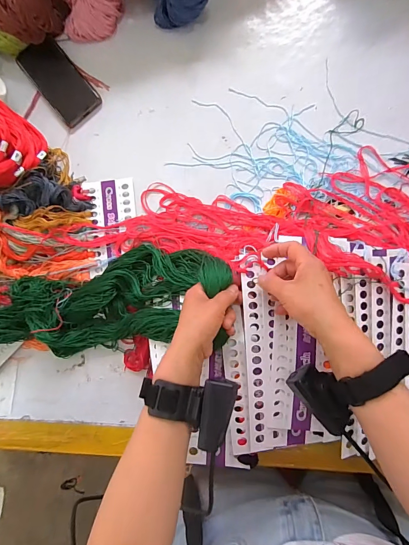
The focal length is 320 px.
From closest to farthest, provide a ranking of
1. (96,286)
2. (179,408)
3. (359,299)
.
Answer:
(179,408) < (359,299) < (96,286)

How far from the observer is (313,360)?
393 millimetres

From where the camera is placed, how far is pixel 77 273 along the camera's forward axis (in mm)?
517

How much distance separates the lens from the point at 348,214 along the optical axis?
0.480 metres

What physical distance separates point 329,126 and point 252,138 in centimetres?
12.2

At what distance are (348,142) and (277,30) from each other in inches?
8.69

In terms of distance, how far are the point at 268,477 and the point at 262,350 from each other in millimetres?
297

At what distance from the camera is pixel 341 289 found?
379 mm

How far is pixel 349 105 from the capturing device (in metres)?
0.503

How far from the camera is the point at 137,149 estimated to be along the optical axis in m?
0.535

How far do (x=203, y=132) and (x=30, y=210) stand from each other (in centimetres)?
30.4

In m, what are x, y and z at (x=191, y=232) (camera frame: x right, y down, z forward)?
(-0.021, -0.065, 0.512)

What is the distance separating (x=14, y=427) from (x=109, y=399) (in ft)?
0.588

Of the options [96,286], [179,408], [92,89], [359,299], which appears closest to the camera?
[179,408]

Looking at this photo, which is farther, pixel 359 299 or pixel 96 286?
pixel 96 286

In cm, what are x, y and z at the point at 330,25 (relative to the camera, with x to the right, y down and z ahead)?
(20.3, -39.7, 51.1)

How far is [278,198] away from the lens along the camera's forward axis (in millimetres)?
495

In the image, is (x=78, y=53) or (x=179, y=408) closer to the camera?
(x=179, y=408)

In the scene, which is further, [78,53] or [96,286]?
[78,53]

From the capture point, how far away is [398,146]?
495mm

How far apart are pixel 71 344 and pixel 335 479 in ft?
1.528

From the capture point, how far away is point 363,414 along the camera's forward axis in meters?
0.302

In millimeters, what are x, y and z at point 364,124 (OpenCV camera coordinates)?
(252, -232, 499)
